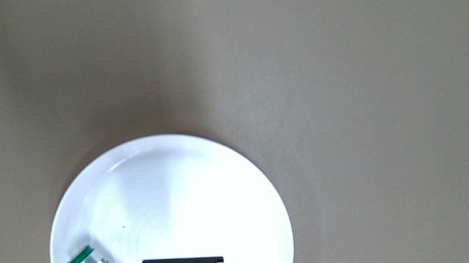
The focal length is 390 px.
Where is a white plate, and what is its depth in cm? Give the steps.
Location: (163, 195)
Opposite edges: (50, 237), (289, 225)
Size in the image = √((289 - 50)² + (237 - 225)²) = 239 px
True size ≈ 17.9 cm
Distance from the camera = focal length · true size / size in the image = 390 · 17.9 / 239 = 29.2 cm
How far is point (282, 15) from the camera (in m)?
0.284
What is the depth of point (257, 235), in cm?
30.7
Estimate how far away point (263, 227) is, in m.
0.306
